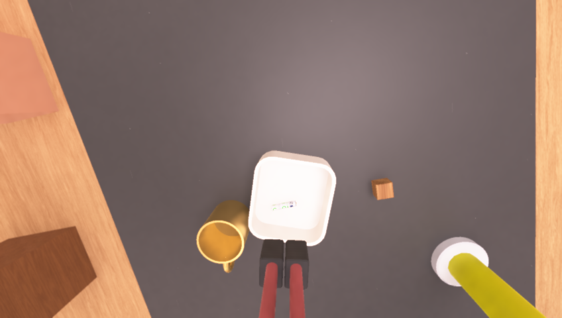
Which one is closer to the lens, the spot at pixel (410, 46) or the mug at (224, 236), in this image?
The spot at pixel (410, 46), it seems.
Depth order question: does the cube at (382, 189) come after the spot at pixel (93, 219) going away from the camera? Return a boolean.
false
Out of the tray at (291, 188) and the spot at pixel (32, 286), which is closer in?
Going with the tray at (291, 188).
What's the z-distance of the battery at (283, 205) from the camera (inches)? A rough figure will do.
Somewhere near 18 inches.
From this vantage point, how far off is the spot at pixel (179, 275) (inches)? A rough figure will do.
20 inches or so.
In this picture, how far from the camera is the spot at pixel (431, 2) (inches)? A rough figure will do.
I'd say 15 inches.
what depth is the spot at pixel (149, 40) at
Report lengths in inches. A rough figure will do.
Around 16 inches.
Compute the depth of the spot at pixel (545, 2) in camera coordinates. Report lengths in inches. A rough figure will do.
Looks like 42 inches.
